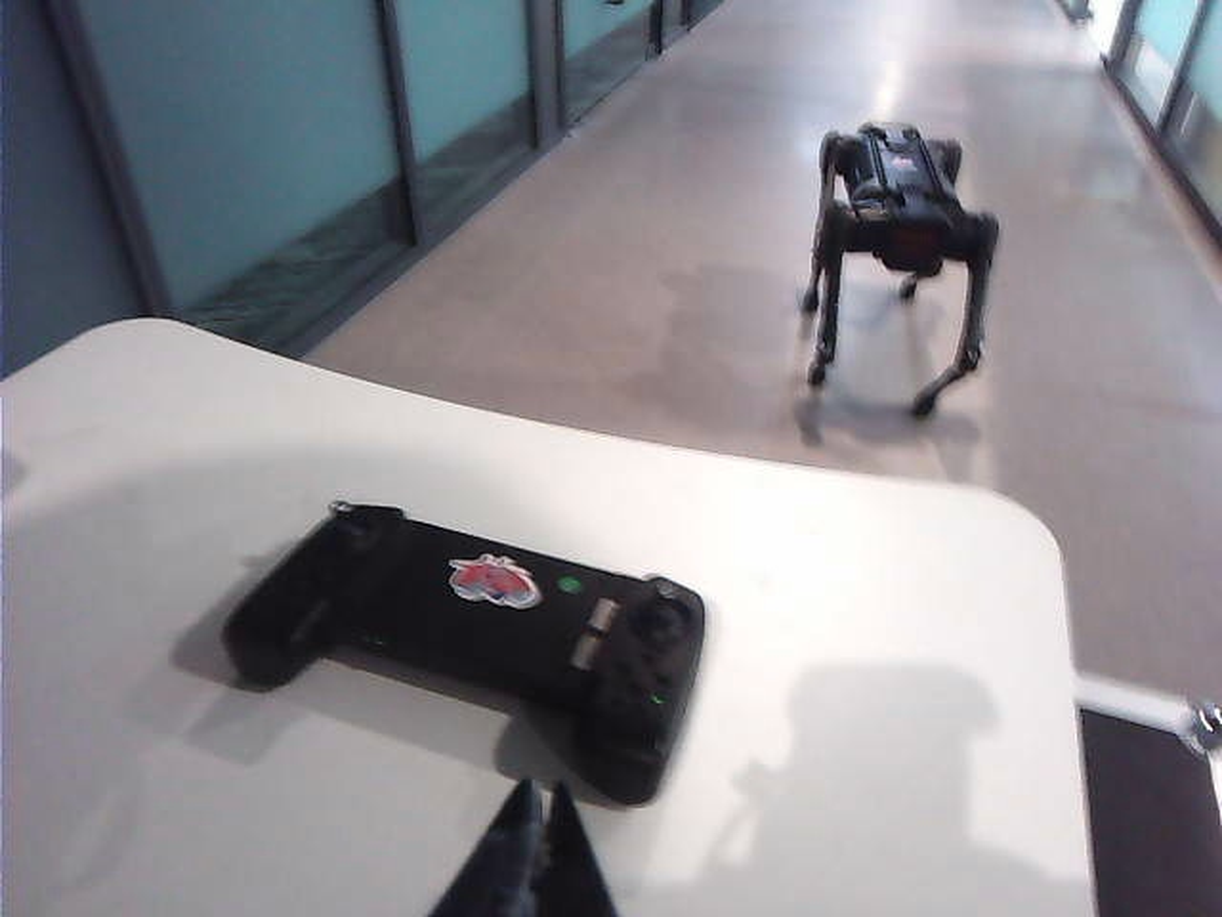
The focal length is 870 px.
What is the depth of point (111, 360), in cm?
65.3
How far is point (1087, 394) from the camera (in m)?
1.937
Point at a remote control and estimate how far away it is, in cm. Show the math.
Location: (480, 619)
Opposite edges: (272, 572), (688, 705)
Apparent size = √((688 - 272)² + (705 - 572)²) = 437 px
Real size ≈ 20.8 cm
Depth = focal length · real size / apparent size = 870 · 20.8 / 437 = 41.4 cm
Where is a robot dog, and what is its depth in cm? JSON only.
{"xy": [898, 237], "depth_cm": 161.9}
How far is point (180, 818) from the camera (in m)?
0.363
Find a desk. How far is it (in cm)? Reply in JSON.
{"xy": [860, 633], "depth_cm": 45.3}
